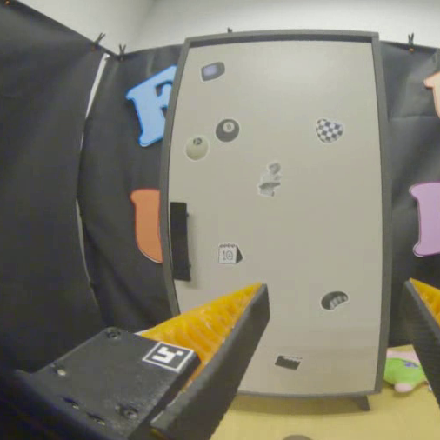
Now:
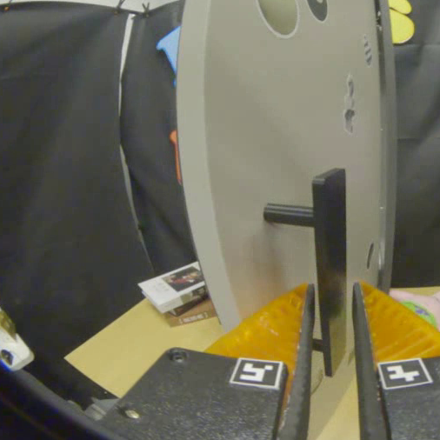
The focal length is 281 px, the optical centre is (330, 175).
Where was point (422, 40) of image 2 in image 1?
[388, 113]
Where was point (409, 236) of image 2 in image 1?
hidden
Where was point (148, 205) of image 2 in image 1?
[108, 261]
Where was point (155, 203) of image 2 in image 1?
[115, 259]
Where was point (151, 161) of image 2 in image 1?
[115, 216]
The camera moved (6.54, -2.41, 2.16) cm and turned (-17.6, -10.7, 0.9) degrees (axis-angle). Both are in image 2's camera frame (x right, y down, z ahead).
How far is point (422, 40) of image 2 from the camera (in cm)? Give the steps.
Match in image 1: (388, 113)
Lens distortion: too large to triangulate
Depth ≈ 80.4 cm
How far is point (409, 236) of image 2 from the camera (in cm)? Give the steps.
Match in image 1: hidden, so can't triangulate
Depth ≈ 94.6 cm
